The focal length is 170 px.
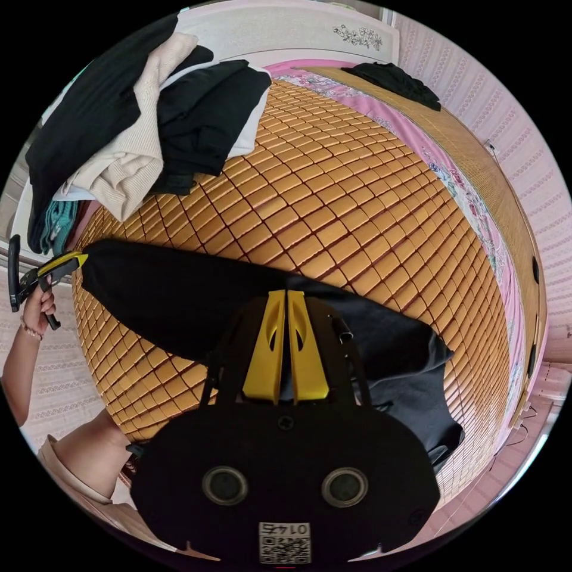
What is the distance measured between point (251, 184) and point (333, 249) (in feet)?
0.51

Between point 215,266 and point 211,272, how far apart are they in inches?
0.41

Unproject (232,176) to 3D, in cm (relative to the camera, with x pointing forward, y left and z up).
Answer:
(21.9, 8.7, 18.2)

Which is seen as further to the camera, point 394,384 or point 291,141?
point 291,141

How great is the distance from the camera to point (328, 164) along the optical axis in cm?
21.9

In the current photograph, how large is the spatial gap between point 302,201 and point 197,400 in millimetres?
312

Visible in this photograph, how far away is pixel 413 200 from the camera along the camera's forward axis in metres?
0.21

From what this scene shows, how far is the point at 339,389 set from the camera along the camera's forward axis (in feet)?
0.19

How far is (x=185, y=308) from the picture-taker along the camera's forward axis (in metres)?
0.20

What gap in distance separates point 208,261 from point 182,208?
0.373 feet

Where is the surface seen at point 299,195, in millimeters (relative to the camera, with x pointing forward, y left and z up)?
(212, -17, 137)

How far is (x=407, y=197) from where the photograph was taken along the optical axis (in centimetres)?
21.1

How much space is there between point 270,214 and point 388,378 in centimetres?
26.5

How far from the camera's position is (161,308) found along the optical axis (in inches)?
7.73

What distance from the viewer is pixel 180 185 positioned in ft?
0.60

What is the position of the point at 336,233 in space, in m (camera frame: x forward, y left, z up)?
(0.205, -0.064, 0.078)

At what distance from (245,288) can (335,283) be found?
108 mm

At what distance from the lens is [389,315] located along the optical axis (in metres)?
0.19

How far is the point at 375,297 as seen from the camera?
196 millimetres
